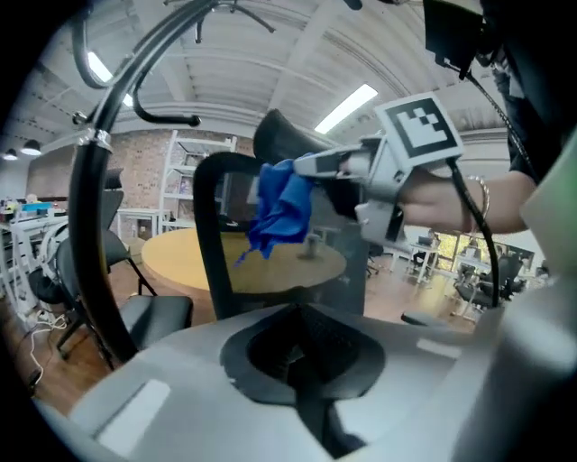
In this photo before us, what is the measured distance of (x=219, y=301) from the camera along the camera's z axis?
182 millimetres

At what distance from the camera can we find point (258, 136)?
21.1 cm

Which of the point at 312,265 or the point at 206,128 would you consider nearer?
the point at 312,265

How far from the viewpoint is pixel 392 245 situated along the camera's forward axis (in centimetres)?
13.1

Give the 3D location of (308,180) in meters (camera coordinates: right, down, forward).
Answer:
(0.021, -0.074, 0.182)

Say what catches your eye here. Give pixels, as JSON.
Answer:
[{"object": "cloth", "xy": [282, 206]}]

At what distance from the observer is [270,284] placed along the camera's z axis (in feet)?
0.81

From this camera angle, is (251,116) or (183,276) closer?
(183,276)

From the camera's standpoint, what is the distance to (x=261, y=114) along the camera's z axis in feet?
5.99

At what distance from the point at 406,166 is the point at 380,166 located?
2.3 centimetres

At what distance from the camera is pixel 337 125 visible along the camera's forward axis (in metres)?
2.31

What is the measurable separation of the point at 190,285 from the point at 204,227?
0.15 meters

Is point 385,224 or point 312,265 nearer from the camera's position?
point 385,224

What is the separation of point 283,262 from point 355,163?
211 mm

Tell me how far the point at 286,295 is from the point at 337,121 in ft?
7.44

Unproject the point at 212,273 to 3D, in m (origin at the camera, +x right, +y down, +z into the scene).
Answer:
(-0.121, 0.059, 0.181)

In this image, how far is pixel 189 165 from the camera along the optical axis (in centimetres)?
202.1

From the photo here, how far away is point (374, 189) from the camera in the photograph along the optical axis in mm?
115
